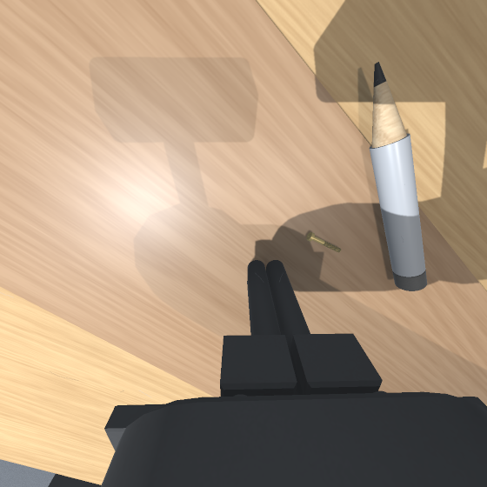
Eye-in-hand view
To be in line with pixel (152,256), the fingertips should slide 7.2 cm to the left.
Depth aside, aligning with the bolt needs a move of 3.4 cm to the right and 2.3 cm up.
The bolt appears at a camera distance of 12.6 cm.
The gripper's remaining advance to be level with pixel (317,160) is 0.6 cm.
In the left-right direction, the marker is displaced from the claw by 6.2 cm to the right.
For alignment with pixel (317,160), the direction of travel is right.
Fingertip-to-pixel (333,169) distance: 7.4 cm.
